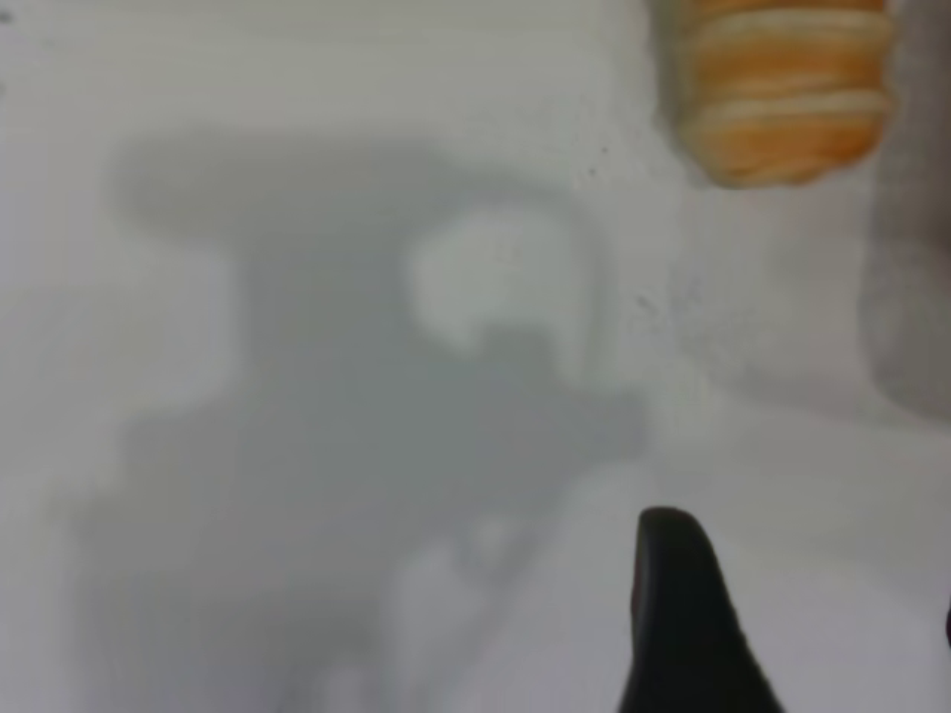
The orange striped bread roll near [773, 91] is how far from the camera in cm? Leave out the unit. 24.7
